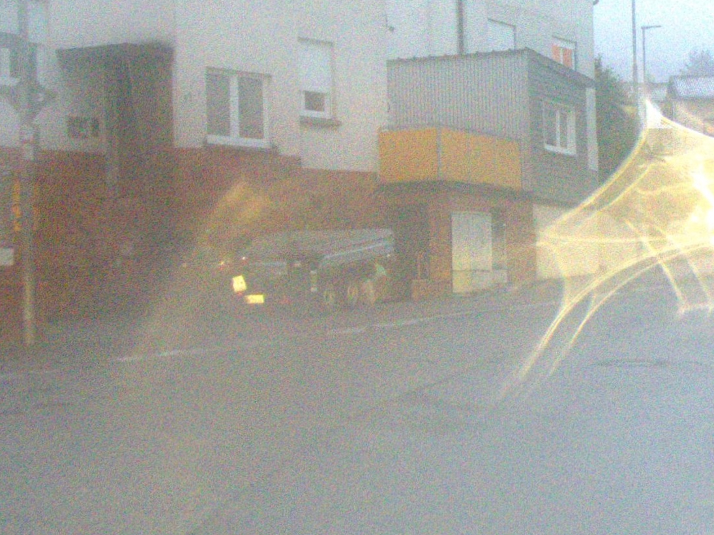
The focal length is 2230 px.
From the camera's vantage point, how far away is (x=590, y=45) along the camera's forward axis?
56424 mm

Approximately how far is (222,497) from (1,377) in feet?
24.1

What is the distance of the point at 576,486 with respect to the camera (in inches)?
478

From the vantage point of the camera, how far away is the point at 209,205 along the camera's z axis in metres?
33.2

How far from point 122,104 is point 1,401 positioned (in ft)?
56.8

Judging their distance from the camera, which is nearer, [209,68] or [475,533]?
[475,533]

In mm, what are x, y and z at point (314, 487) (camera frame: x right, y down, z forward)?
(-221, 1150, 11763)

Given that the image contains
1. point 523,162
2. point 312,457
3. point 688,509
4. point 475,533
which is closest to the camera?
point 475,533

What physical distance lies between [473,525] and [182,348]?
1256 centimetres

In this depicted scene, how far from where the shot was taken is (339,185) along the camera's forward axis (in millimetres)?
38114

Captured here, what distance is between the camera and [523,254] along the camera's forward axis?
3984cm

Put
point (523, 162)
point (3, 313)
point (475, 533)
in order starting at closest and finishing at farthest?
point (475, 533), point (3, 313), point (523, 162)

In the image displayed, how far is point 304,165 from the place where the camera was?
1372 inches

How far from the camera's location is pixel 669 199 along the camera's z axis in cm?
4748

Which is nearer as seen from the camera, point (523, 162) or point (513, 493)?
point (513, 493)

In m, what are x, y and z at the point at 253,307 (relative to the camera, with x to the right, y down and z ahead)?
(-1.37, 0.53, 29.79)

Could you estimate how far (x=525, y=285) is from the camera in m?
37.9

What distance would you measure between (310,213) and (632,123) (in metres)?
25.1

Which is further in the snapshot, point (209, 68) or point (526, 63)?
point (526, 63)

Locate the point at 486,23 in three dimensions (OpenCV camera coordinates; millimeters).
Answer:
(2944, -5536, 50801)

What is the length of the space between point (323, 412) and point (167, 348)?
7.27 m

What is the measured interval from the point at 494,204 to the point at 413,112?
555cm

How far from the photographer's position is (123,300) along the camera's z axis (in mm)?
31110
